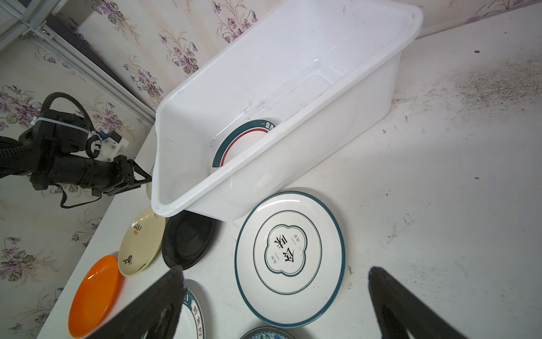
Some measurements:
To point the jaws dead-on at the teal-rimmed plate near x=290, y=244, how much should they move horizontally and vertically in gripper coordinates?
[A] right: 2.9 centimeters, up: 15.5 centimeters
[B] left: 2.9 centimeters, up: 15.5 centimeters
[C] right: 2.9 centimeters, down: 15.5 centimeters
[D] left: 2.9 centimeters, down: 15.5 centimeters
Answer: C
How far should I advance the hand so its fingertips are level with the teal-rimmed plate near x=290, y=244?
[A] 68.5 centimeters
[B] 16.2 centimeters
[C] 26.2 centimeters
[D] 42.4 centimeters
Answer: B
